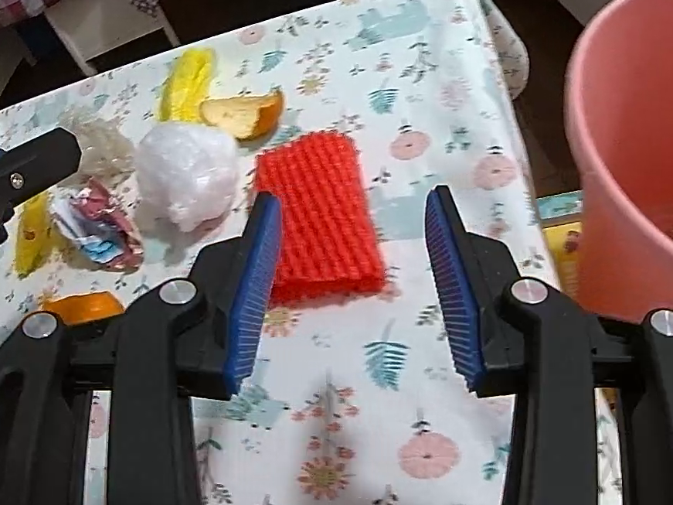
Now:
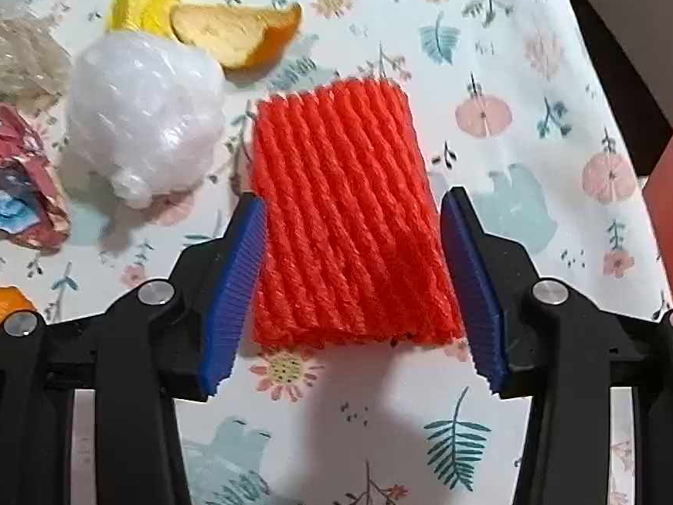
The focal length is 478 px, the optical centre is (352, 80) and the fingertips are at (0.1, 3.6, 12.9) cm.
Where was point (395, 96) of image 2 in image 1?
[342, 140]
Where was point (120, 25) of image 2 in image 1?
[166, 119]
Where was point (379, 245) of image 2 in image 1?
[327, 230]
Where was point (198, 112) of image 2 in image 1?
[220, 166]
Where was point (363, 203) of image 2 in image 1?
[318, 206]
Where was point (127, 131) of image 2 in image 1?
[175, 180]
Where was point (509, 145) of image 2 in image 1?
[426, 161]
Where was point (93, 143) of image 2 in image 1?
[155, 193]
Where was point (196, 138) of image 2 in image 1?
[220, 182]
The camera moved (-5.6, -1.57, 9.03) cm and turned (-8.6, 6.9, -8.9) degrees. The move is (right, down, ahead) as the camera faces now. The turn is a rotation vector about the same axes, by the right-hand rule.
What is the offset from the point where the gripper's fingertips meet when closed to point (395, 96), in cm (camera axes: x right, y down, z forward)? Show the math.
Same point in image 1: (342, 140)
Lens distortion: small
Without the rotation = (342, 140) rotated by (8.6, -6.9, 8.9) degrees = (281, 62)
Disparity in x = 281 - 395 = -114 px
Pixels from centre = 281 - 352 = -71 px
Depth = (focal length * move right - pixels from centre * move ahead) / disparity = (478 * (-5.6) - (-71) * 9.03) / (-114) = (-2676.8 - (-641.13)) / (-114) = -2035.67 / (-114) = 17.9 cm
Right of the camera = (x - centre x) * depth / focal length = (395 - 352) * 17.9 / 478 = 1.6 cm
Down from the camera = (y - centre y) * depth / focal length = (96 - 80) * 17.9 / 478 = 0.6 cm
Offset = (right, down, depth) - fingertips = (1.6, 0.6, 17.9) - (0.1, 3.6, 12.9) = (1.5, -3.0, 5.0) cm
Between the fingers? no
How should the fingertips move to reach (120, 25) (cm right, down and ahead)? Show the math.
Same point in image 1: (166, 119)
Lens distortion: too large to triangulate
Depth by eye ≈ 21.5 cm
Right of the camera ≈ -11.5 cm
Down from the camera ≈ -2.7 cm
Offset = (right, down, depth) - fingertips = (-11.5, -2.7, 21.5) - (0.1, 3.6, 12.9) = (-11.6, -6.3, 8.6) cm
Between the fingers? no
